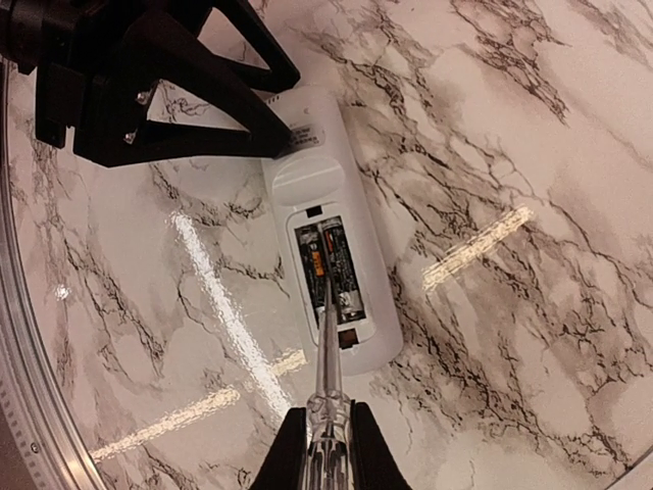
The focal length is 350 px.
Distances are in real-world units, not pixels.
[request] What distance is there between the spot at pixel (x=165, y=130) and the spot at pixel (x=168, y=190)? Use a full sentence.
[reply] The distance of the spot at pixel (x=165, y=130) from the spot at pixel (x=168, y=190) is about 7 centimetres.
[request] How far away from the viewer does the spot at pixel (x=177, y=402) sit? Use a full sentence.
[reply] The camera sees the spot at pixel (x=177, y=402) at a depth of 18 centimetres.
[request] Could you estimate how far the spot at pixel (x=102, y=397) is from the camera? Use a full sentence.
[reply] The depth at the spot at pixel (x=102, y=397) is 19 centimetres.
